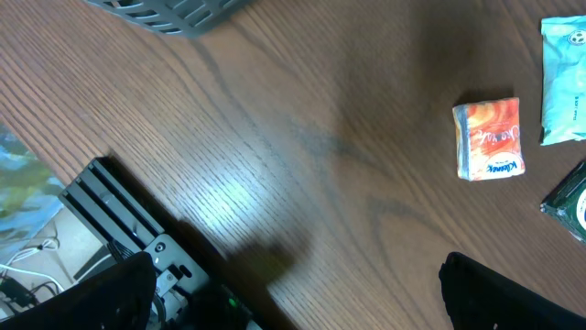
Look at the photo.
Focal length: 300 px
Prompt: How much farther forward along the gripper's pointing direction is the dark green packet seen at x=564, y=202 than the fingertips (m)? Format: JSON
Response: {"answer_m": 0.172}

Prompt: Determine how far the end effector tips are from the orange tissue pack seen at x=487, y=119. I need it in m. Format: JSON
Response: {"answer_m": 0.259}

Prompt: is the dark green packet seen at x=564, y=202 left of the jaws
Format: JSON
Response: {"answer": false}

